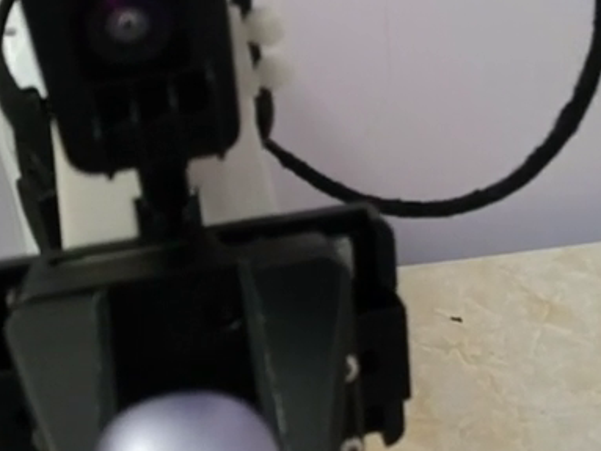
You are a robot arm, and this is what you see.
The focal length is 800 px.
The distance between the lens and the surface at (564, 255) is 0.732 m.
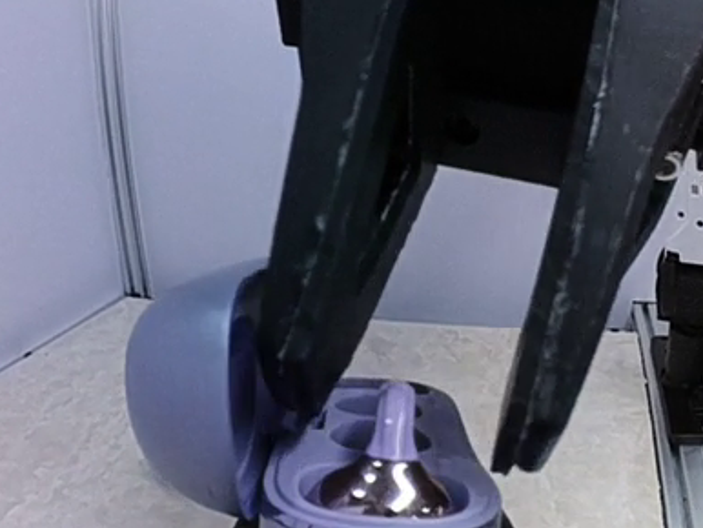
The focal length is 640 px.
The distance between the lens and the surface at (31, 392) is 0.643 m.
